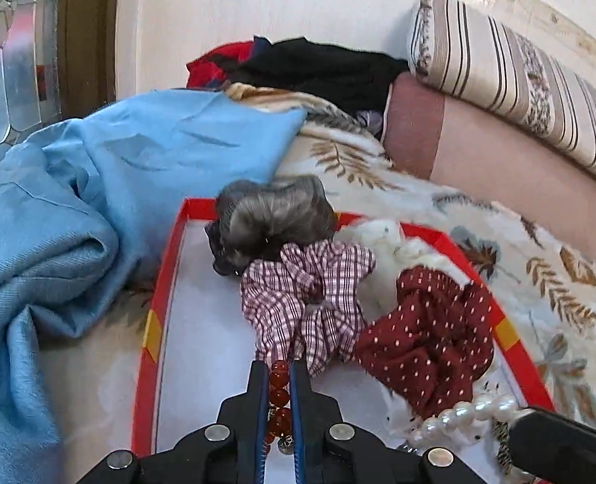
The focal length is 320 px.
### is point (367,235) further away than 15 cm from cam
yes

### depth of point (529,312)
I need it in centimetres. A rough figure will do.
28 cm

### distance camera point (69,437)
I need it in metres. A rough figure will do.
0.11 m

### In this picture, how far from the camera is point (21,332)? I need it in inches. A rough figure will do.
5 in

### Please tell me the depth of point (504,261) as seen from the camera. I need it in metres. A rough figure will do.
0.36 m

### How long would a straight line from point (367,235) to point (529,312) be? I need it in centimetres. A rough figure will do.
23 cm

